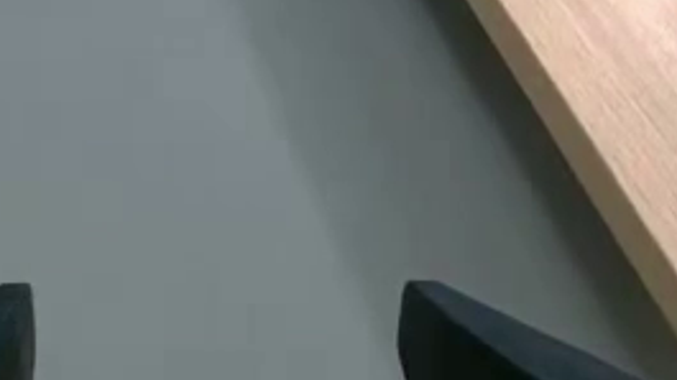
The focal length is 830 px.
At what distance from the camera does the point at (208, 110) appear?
The point at (208, 110) sits about 26.3 cm away.
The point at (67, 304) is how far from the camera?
About 22.2 cm.
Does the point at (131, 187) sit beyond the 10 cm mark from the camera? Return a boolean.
true
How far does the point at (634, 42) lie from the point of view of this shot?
Roughly 24.7 cm.
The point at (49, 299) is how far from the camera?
Around 22.1 cm.
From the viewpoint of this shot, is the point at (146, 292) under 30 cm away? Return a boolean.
true
